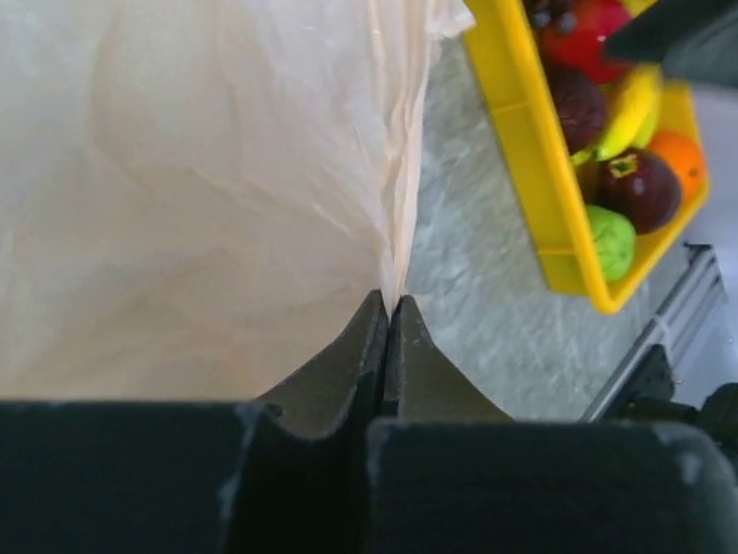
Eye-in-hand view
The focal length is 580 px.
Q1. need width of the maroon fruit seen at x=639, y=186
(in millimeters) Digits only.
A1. 78

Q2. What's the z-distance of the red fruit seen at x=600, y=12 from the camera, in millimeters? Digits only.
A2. 466

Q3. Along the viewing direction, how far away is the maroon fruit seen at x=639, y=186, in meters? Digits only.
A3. 0.49

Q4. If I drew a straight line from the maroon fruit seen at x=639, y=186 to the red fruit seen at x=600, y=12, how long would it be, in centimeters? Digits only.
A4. 15

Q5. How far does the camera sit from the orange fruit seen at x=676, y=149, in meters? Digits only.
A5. 0.54

